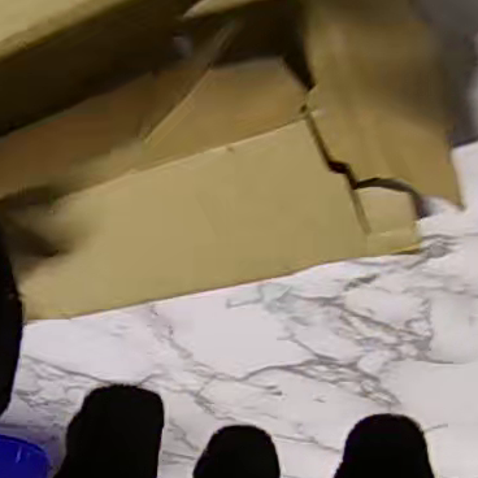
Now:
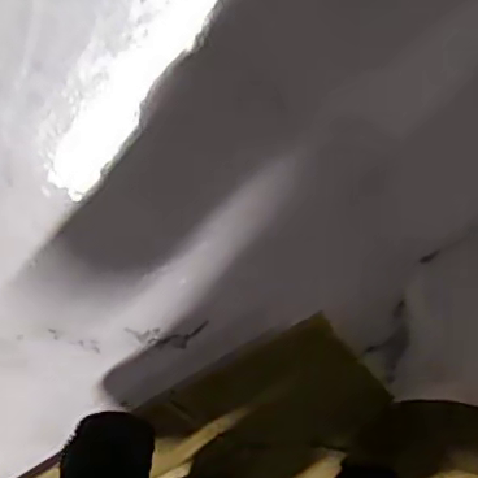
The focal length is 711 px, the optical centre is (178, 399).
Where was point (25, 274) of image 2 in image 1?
out of view
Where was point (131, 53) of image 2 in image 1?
out of view
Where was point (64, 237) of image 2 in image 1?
out of view
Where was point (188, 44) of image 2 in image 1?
out of view
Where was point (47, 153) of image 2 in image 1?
out of view
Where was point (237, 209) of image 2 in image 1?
out of view
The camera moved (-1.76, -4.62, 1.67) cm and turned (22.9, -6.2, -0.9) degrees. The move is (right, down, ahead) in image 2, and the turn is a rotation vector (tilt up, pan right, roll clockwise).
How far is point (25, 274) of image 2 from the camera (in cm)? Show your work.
Same point in image 1: out of view, so can't triangulate
Estimated depth ~ 14.6 cm
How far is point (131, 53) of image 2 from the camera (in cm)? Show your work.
Same point in image 1: out of view, so can't triangulate
Estimated depth ~ 11.2 cm
